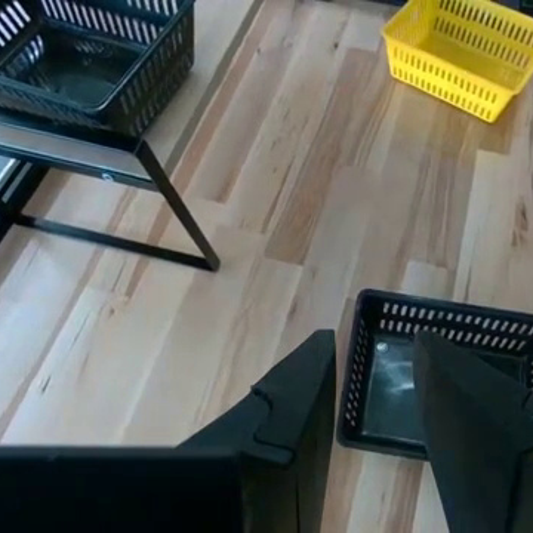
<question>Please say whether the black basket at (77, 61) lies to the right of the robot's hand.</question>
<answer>No</answer>
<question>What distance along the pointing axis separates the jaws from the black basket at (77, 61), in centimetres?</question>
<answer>Roughly 27 cm</answer>
